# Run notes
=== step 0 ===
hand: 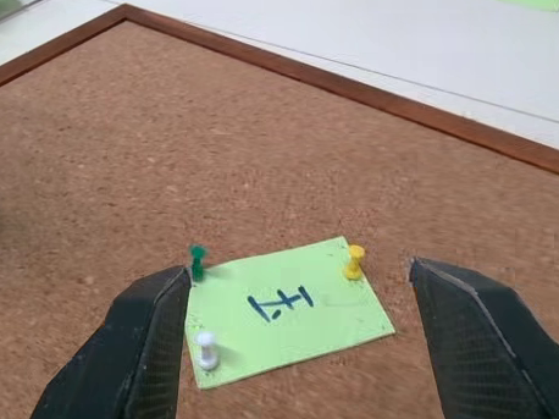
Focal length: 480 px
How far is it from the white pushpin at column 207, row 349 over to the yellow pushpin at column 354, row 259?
69 millimeters
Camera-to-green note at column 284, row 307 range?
187 millimeters
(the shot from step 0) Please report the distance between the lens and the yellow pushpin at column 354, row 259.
194 millimeters
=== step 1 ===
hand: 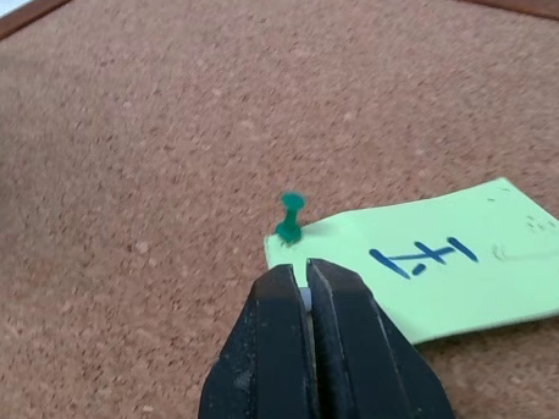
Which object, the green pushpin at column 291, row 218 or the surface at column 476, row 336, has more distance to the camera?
the green pushpin at column 291, row 218
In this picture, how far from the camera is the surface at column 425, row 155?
158 millimeters
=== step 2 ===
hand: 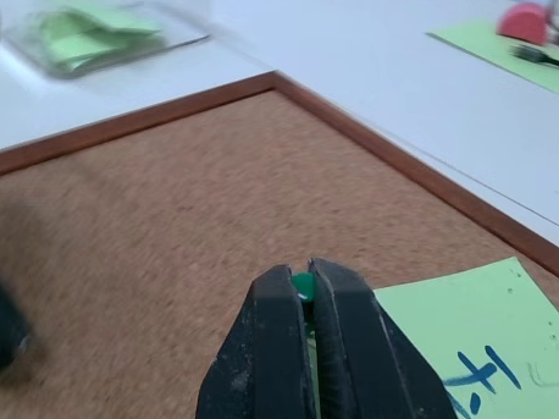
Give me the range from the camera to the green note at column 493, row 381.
176 millimeters
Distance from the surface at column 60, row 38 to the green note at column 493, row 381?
342 millimeters
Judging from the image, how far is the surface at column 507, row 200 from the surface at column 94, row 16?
299 millimeters
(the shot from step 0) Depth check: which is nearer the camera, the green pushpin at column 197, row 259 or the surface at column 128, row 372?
the surface at column 128, row 372
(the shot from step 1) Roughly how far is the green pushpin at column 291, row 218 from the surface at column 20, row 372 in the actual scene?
81 millimeters
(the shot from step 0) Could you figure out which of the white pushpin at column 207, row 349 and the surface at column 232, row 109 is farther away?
the surface at column 232, row 109
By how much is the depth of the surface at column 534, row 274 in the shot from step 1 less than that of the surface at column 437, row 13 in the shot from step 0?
287 millimeters
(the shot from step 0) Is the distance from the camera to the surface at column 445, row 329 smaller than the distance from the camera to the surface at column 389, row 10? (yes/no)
yes
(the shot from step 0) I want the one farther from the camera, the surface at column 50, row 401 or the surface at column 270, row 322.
the surface at column 270, row 322
